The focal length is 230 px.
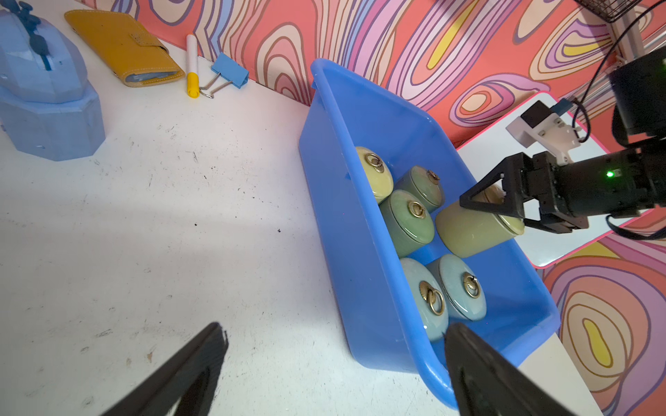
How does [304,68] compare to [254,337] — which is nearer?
[254,337]

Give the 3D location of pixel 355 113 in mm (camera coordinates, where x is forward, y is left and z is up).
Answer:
(416, -38, 153)

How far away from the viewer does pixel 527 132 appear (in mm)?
308

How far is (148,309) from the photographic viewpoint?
19.1 centimetres

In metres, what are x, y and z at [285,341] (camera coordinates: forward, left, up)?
(0.233, 0.049, -0.129)

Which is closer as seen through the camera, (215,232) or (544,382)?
(215,232)

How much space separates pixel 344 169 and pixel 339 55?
1.067 ft

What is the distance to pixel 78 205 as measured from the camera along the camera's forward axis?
202 millimetres

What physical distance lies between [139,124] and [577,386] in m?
0.896

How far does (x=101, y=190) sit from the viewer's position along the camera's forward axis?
0.216 m

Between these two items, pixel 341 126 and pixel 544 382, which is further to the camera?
pixel 544 382

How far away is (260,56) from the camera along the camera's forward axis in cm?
43.9

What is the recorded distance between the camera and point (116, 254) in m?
0.198

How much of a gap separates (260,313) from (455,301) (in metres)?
0.216

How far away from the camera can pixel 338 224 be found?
0.890 ft

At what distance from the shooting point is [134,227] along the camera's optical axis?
215mm

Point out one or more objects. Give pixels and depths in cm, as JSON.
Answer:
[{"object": "basket", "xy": [360, 288], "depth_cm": 23.2}, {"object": "tea canister", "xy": [468, 230], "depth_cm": 34.3}]

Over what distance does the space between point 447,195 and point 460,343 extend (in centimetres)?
40.2
